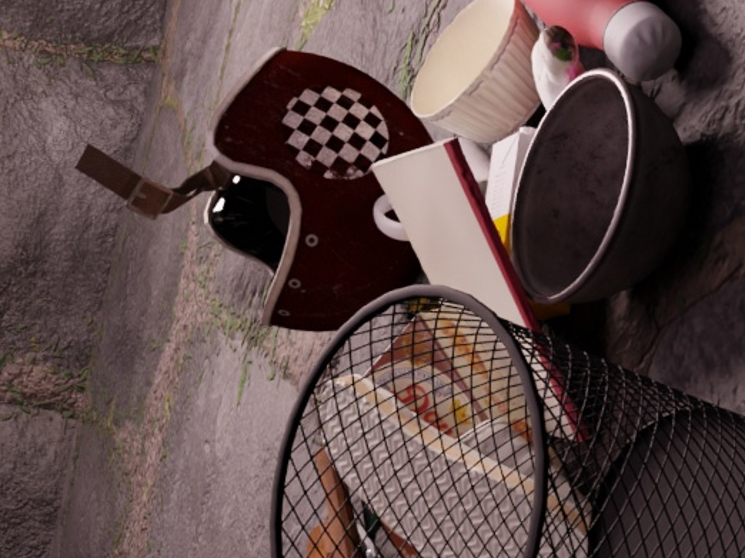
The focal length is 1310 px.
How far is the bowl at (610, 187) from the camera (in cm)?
81.1
